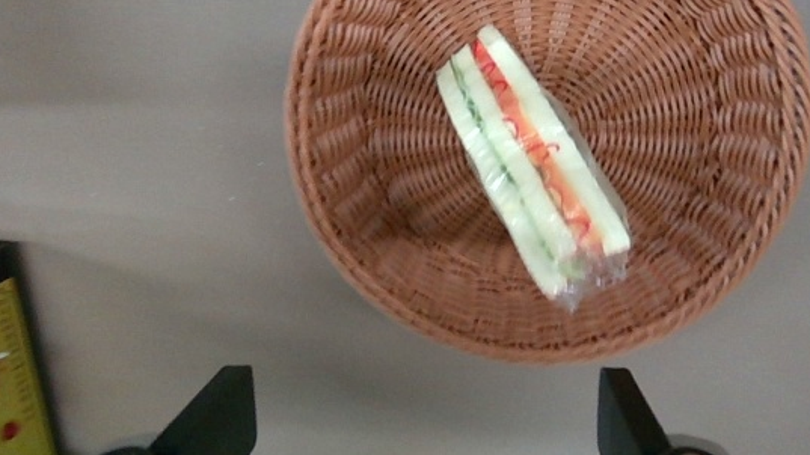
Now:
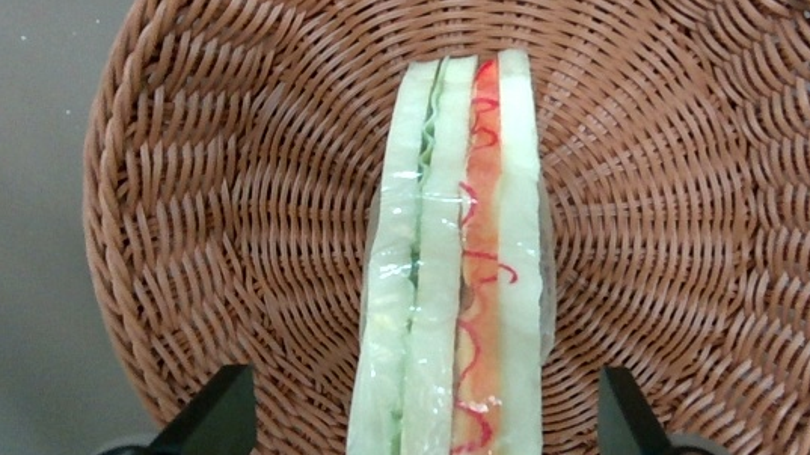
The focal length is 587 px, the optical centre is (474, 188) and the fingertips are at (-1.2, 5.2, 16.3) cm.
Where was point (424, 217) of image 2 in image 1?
[496, 148]
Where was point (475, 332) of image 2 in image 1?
[554, 184]
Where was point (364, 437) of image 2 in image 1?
[532, 261]
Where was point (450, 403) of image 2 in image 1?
[562, 222]
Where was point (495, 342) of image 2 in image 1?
[565, 182]
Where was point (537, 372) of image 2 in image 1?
[594, 184]
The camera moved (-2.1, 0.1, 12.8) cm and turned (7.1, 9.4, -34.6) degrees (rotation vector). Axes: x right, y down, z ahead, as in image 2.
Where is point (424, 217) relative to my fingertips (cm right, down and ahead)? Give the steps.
Same point in image 1: (496, 148)
Lens distortion: small, but the parallax is too slight for a reliable depth
Depth by eye ≈ 17.5 cm
Right of the camera = (x − centre x) × depth / focal length = (424 − 474) × 17.5 / 587 = -1.5 cm
Down from the camera = (y − centre y) × depth / focal length = (217 − 188) × 17.5 / 587 = 0.9 cm
From the fingertips = (right, down, depth) − fingertips = (-1.5, 0.9, 17.5) − (-1.2, 5.2, 16.3) = (-0.3, -4.3, 1.2) cm
Between the fingers? no
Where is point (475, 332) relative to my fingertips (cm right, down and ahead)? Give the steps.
Same point in image 1: (554, 184)
Lens distortion: small
Without the rotation = (554, 184) rotated by (-7.1, -9.4, 34.6) degrees = (430, 271)
Disparity in y = 271 − 332 = -61 px
Pixels from centre = 271 − 188 = 83 px
Depth = (focal length × move down − pixels from centre × move ahead) / disparity = (587 × 0.1 − 83 × 12.8) / (-61) = (58.7 − 1062.4) / (-61) = -1003.7 / (-61) = 16.5 cm
Right of the camera = (x − centre x) × depth / focal length = (475 − 474) × 16.5 / 587 = 0.0 cm
Down from the camera = (y − centre y) × depth / focal length = (332 − 188) × 16.5 / 587 = 4.0 cm
From the fingertips = (right, down, depth) − fingertips = (0.0, 4.0, 16.5) − (-1.2, 5.2, 16.3) = (1.2, -1.2, 0.2) cm
Between the fingers? maybe
